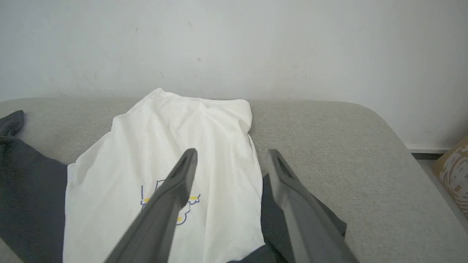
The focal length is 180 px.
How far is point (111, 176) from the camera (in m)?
0.265
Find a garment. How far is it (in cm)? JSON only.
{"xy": [173, 123], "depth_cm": 35.8}
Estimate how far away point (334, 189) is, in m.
0.253
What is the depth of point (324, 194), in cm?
24.7
